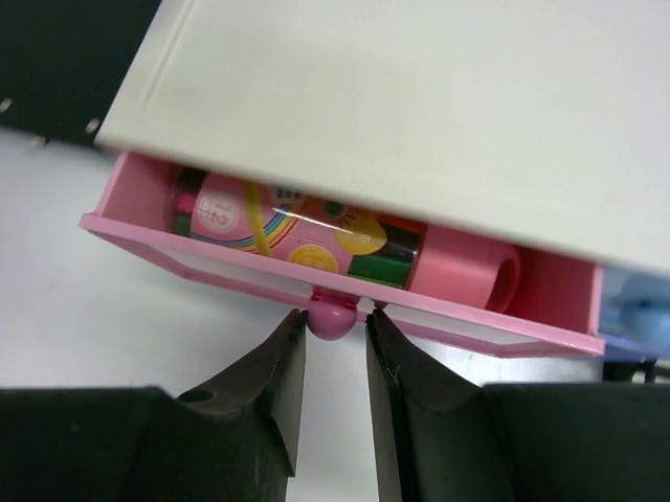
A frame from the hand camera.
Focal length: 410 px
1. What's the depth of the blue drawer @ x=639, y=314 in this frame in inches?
5.7 in
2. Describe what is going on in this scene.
A black two-fingered gripper is at the round pink knob of an open pink drawer below a white surface. Inside the drawer are a patterned cylinder with a rainbow design and a pink cup-like item. Something blue shows at the right edge, and a dark object is at the upper left.
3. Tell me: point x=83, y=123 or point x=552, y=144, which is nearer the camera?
Point x=552, y=144
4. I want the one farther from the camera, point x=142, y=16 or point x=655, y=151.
Point x=142, y=16
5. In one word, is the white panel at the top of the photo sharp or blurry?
Blurry
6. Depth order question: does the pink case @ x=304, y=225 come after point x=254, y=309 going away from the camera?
No
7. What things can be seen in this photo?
A black gripper, an open pink drawer with a round knob, a colourful patterned cylinder, a pink cup-like item, a white panel, and part of something blue are in view.
